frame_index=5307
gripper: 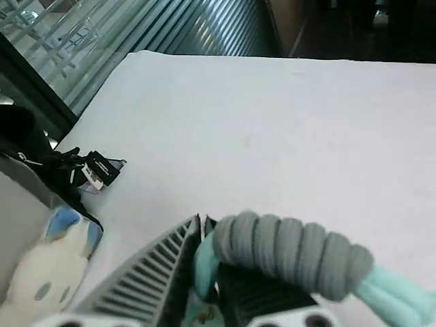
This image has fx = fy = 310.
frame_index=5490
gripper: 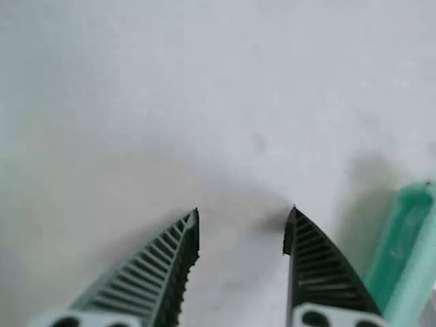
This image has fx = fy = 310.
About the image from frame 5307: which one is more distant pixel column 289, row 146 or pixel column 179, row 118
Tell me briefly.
Pixel column 179, row 118 is farther.
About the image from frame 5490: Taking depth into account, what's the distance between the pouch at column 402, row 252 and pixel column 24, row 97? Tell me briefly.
About 17.9 cm.
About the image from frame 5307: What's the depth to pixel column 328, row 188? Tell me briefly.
It's about 31.7 cm away.
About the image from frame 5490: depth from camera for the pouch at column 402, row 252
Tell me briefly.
13.1 cm from the camera.
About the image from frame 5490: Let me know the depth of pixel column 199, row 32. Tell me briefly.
13.9 cm from the camera.
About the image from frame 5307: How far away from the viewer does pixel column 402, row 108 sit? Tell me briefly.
Somewhere near 34.9 cm.
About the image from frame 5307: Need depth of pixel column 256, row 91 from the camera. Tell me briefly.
I'd estimate 42.1 cm.
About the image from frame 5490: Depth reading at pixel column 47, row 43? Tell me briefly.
13.8 cm from the camera.
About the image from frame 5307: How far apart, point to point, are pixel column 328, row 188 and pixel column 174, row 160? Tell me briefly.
Best guess: 18.5 cm.
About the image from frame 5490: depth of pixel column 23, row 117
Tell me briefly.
13.8 cm from the camera.
